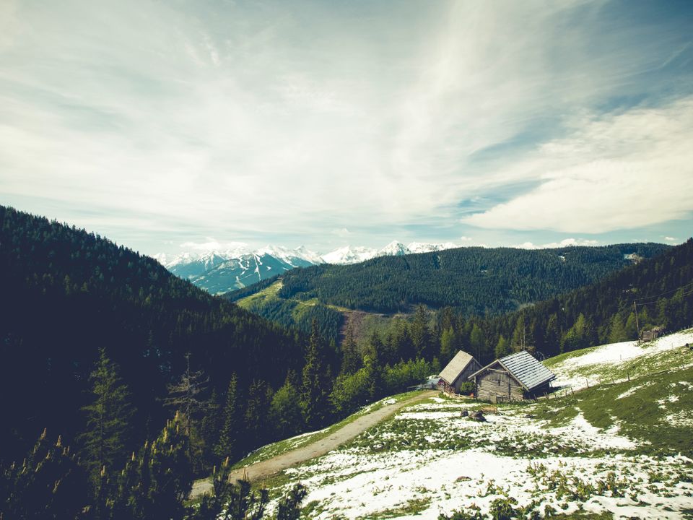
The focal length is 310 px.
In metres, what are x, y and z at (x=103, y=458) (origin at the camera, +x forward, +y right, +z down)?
(33.63, -25.45, 21.03)

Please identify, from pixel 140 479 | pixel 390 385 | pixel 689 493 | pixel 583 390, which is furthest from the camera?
pixel 390 385

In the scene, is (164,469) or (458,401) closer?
(164,469)

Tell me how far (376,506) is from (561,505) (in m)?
8.54

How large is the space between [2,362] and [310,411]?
69354 mm

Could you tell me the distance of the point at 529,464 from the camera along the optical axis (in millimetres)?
17803

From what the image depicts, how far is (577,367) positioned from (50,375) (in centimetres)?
11843

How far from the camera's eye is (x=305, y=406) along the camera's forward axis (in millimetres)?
57109

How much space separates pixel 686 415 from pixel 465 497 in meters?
20.3

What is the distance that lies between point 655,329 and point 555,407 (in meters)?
61.2

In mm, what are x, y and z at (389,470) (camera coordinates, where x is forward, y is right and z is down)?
(23000, 3250, 15700)

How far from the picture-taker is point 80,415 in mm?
64380

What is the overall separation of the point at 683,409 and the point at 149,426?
64374 mm

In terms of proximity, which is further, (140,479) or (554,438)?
(554,438)

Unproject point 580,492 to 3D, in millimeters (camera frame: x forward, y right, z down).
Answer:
(12768, 9853, 9794)

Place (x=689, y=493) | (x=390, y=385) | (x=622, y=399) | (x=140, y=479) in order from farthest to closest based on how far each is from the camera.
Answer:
(x=390, y=385), (x=622, y=399), (x=689, y=493), (x=140, y=479)

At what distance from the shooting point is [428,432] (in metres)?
34.0

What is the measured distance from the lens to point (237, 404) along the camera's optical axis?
50561 millimetres

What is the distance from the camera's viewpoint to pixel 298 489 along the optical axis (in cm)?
894

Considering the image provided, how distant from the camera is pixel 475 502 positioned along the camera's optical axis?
45.4ft

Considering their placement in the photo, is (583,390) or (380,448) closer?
(380,448)

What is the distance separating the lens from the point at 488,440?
27.7 meters

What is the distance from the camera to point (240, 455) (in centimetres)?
4808
